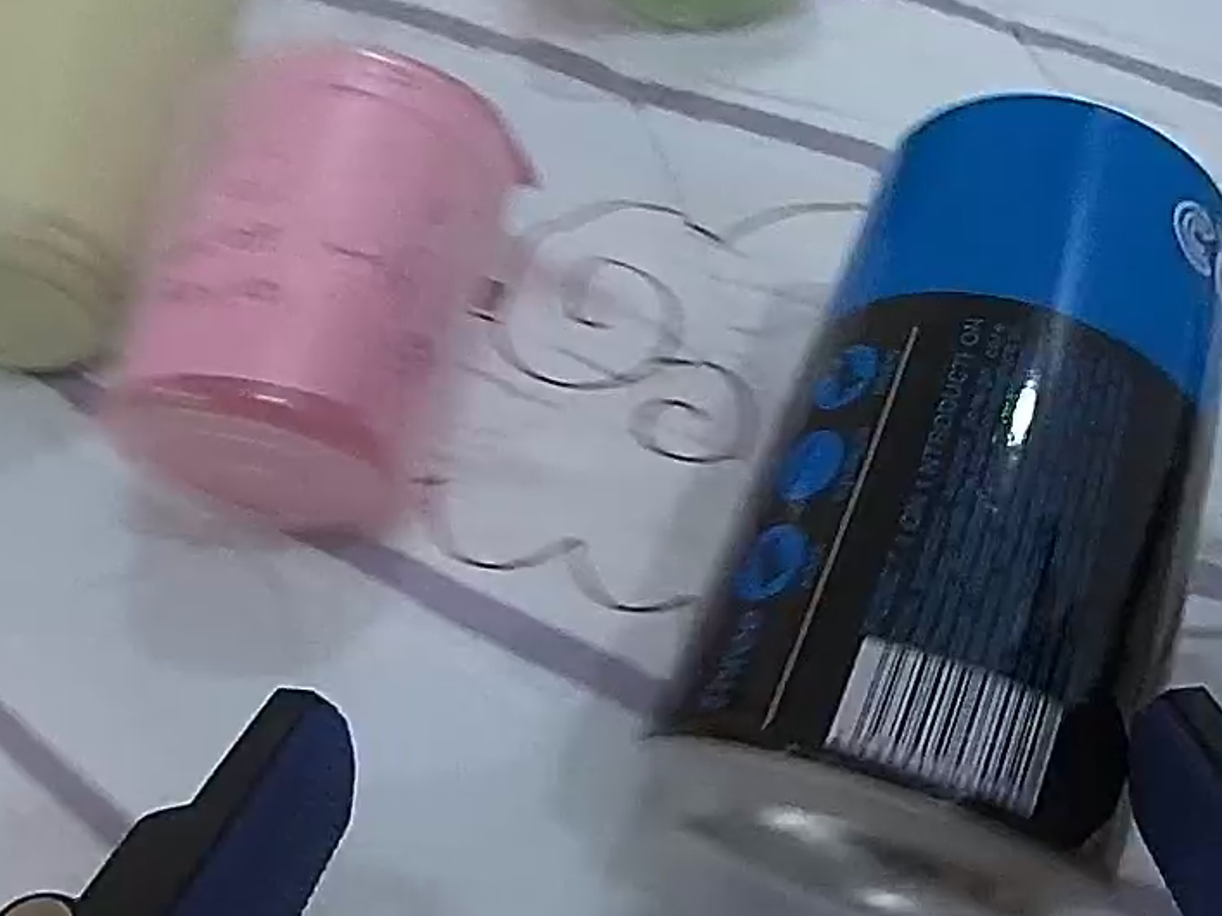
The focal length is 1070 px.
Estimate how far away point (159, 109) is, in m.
0.199
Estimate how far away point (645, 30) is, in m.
0.255
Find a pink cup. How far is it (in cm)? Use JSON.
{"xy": [310, 289], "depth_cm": 15.2}
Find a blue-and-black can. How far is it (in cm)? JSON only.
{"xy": [934, 631], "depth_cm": 11.3}
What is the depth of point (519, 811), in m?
0.159
